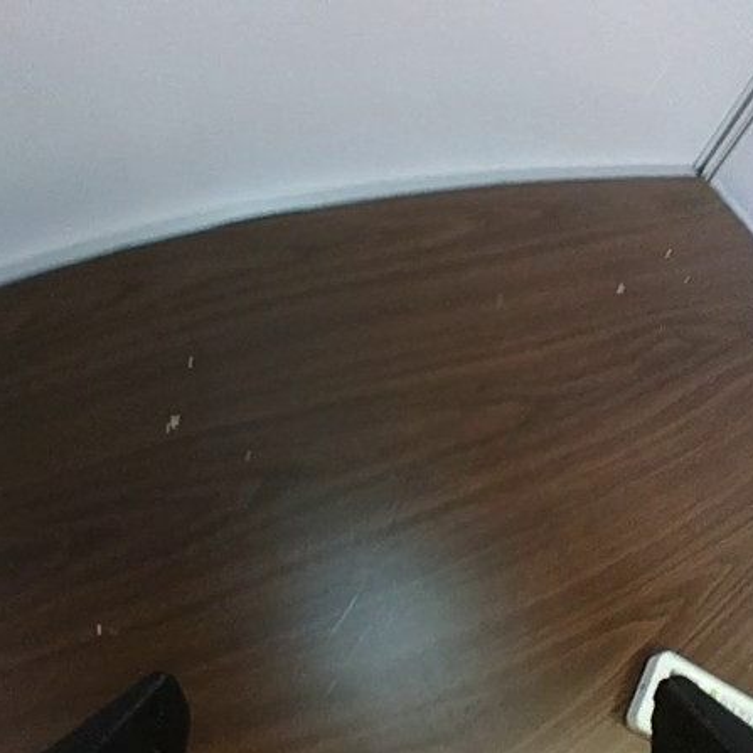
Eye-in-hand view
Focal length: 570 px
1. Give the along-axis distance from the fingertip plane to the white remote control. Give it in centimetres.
Around 14.6 cm to go.
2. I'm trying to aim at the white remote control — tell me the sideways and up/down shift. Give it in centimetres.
Correction is 14.3 cm to the right and 21.7 cm down.
